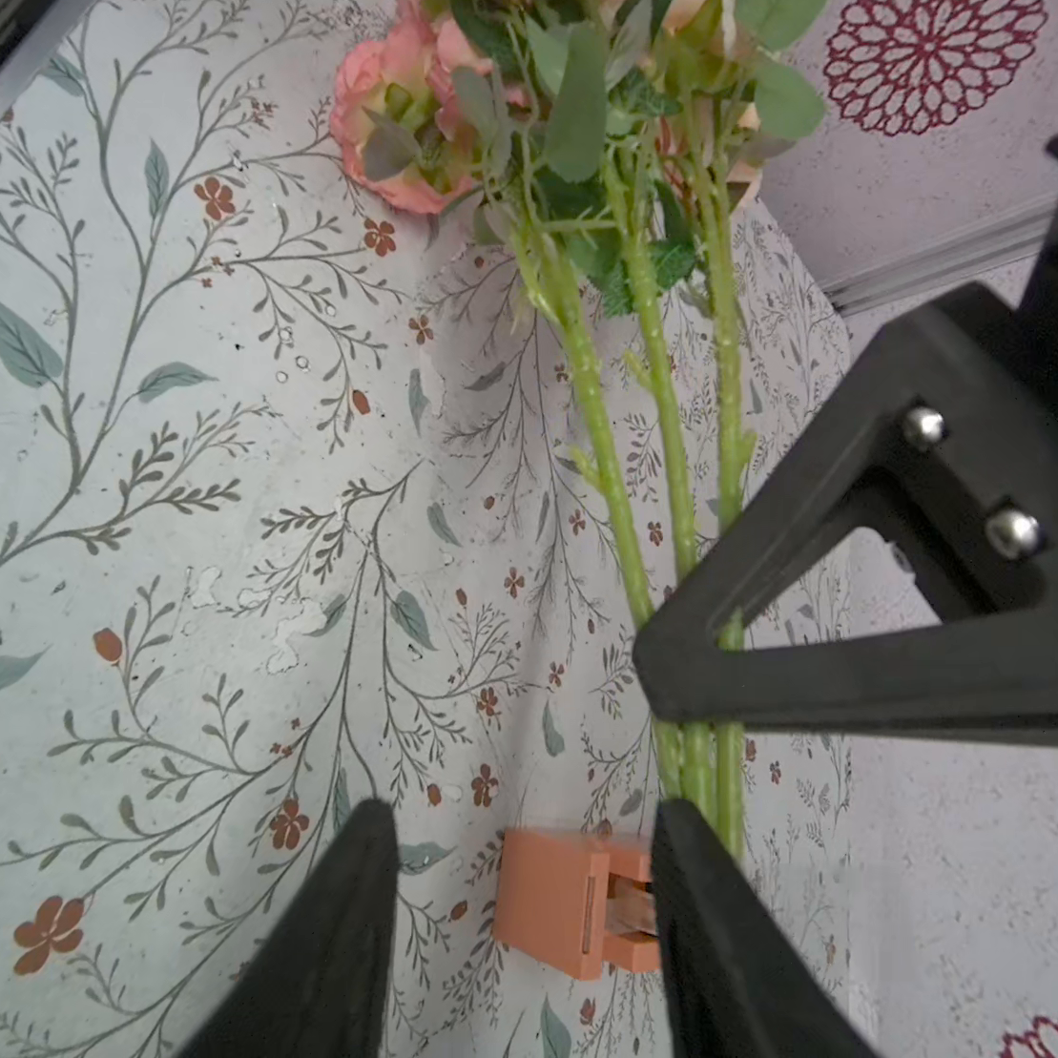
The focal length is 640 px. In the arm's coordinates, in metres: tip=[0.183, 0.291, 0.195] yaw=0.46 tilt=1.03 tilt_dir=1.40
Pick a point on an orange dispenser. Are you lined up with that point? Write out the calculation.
Orange dispenser: pixel (562, 869)
Where the gripper would land if lowered straight down: (159, 749)
Offset right in the image ≈ 0.159 m
Offset up in the image ≈ -0.052 m
Image right, in the arm's axes = (cos(yaw), sin(yaw)) = (cos(0.46), sin(0.46)) = (0.896, 0.444)
Image up, in the arm's axes = (-sin(yaw), cos(yaw)) = (-0.444, 0.896)
Move = offset right × image right + offset up × image up = 0.159 × (0.896, 0.444) + (-0.052) × (-0.444, 0.896) = (0.166, 0.024) m
Goal = tip + move = (0.183, 0.291) + (0.166, 0.024) = (0.349, 0.315) m
Length of the move = √(0.166² + 0.024²) = 0.168 m
Lined up (within 0.02 m)? 0.168 ≥ 0.02, so no
